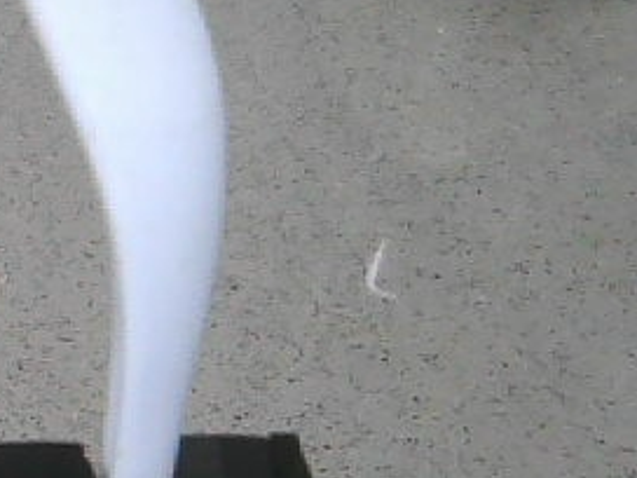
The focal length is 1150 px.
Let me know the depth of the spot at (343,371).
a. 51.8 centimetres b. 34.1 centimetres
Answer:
a. 51.8 centimetres
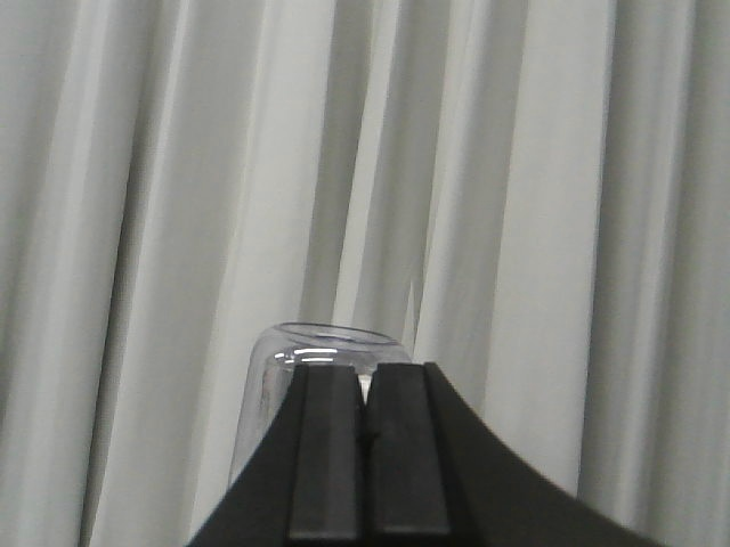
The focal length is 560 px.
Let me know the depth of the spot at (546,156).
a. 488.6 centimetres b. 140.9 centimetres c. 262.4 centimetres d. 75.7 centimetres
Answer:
d. 75.7 centimetres
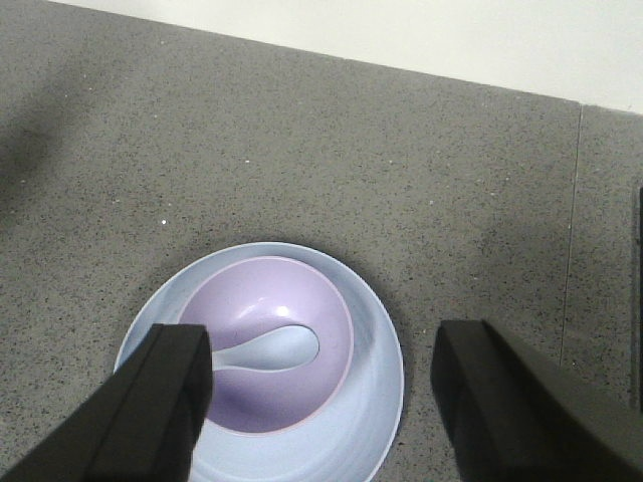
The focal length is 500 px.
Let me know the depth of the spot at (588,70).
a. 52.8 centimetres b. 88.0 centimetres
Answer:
a. 52.8 centimetres
